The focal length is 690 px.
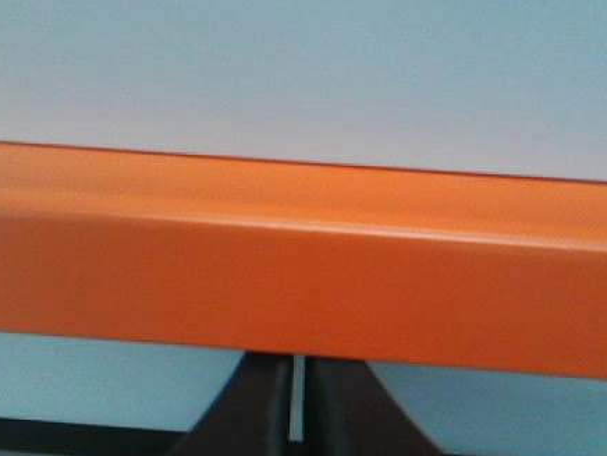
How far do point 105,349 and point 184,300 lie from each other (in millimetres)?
67

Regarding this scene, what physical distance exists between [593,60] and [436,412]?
3.48 inches

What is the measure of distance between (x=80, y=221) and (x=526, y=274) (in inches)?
2.61

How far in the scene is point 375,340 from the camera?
0.102 metres

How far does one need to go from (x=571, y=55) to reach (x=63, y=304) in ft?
0.289

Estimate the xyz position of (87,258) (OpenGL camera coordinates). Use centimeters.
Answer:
(-3.3, -0.5, -10.6)

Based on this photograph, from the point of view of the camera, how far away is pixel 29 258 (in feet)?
0.350

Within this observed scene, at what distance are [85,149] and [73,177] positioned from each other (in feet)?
0.054

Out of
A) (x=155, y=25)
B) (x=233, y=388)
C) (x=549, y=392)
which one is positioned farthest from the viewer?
(x=549, y=392)

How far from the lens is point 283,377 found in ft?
0.317

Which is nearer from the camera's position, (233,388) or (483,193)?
(233,388)

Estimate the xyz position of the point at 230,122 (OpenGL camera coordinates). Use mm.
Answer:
(-13, 18, -118)

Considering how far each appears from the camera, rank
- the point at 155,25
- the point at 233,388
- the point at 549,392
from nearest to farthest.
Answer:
the point at 233,388 → the point at 155,25 → the point at 549,392

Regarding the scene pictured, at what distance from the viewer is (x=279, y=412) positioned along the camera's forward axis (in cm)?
9.0

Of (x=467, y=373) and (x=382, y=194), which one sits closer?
(x=382, y=194)

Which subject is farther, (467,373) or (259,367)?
(467,373)

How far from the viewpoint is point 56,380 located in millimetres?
171

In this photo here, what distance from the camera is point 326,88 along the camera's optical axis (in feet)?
0.373

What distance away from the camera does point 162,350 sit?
0.536 feet

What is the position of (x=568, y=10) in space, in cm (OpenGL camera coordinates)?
(4.0, 3.3, -10.5)

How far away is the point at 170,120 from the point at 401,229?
0.152ft

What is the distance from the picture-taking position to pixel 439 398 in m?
0.161

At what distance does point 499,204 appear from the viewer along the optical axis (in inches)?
4.34
